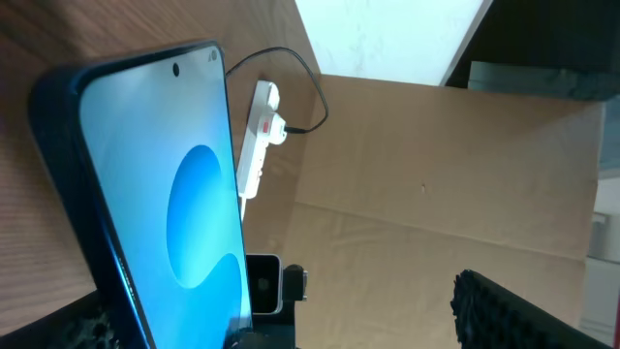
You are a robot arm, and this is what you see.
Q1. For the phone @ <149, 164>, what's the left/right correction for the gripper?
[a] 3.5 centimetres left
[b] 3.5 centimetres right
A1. a

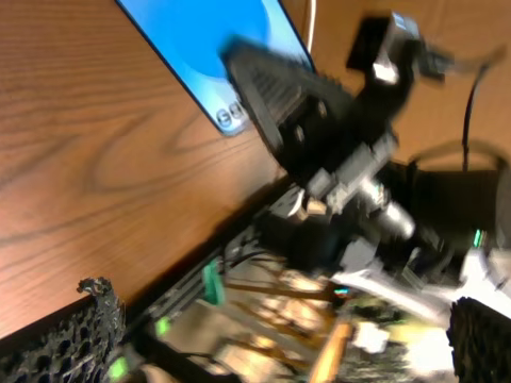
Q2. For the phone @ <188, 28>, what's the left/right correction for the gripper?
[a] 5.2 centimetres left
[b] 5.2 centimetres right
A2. a

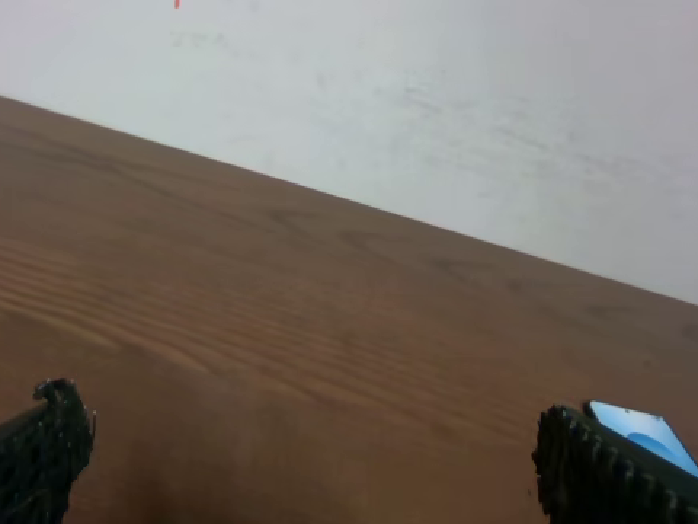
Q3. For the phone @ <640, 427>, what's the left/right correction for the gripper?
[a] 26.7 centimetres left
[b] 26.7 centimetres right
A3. b

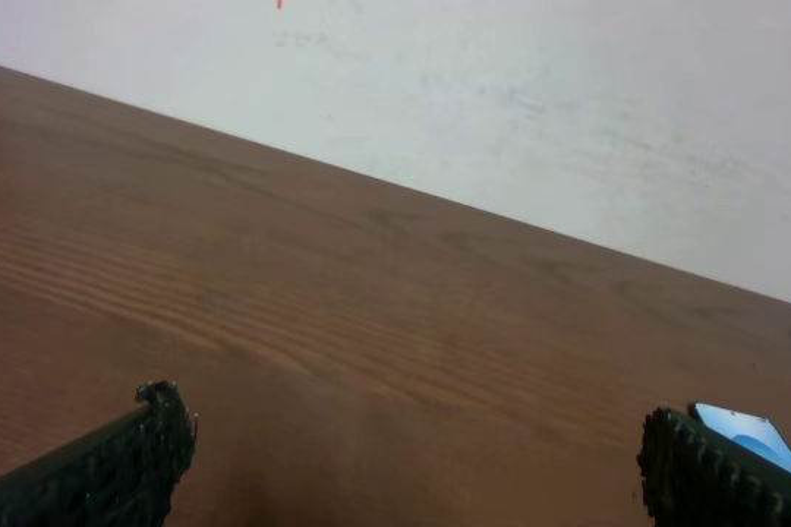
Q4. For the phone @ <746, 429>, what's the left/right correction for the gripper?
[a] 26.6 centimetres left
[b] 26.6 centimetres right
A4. b

